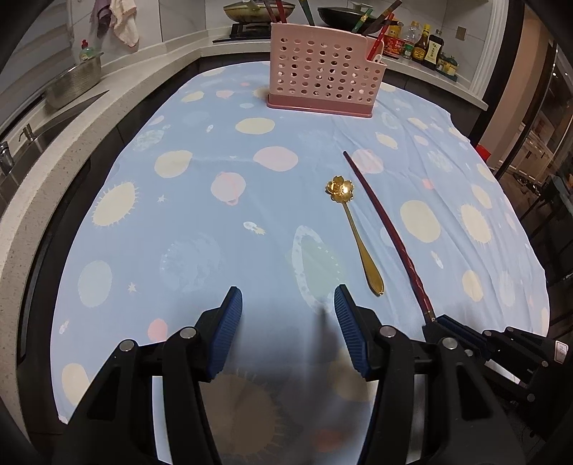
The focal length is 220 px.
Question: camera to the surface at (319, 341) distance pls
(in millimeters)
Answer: 136 mm.

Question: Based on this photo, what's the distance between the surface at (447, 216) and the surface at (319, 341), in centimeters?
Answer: 20.7 cm.

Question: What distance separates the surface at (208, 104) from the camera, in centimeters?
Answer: 31.4 cm.

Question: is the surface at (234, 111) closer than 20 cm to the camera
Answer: No.

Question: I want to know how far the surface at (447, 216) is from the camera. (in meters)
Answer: 0.211 m.

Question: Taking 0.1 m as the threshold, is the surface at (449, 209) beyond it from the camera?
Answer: Yes.

